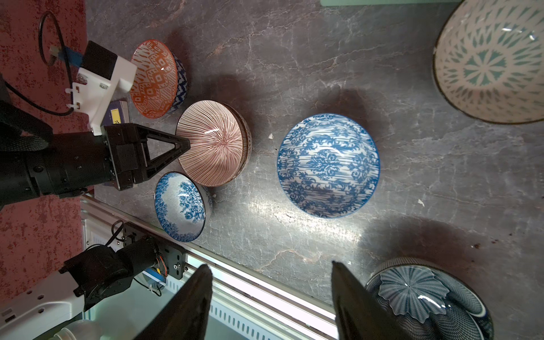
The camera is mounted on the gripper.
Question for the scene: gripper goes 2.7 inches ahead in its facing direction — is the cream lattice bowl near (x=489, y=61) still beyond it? Yep.
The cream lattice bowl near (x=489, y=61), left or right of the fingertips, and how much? 9.2 inches to the right.
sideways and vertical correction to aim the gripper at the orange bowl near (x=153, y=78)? 8.7 inches to the left, 2.6 inches up.
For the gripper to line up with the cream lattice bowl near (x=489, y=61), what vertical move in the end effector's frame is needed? 3.6 inches up.
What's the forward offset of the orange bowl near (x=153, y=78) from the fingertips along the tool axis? 13.0 inches.
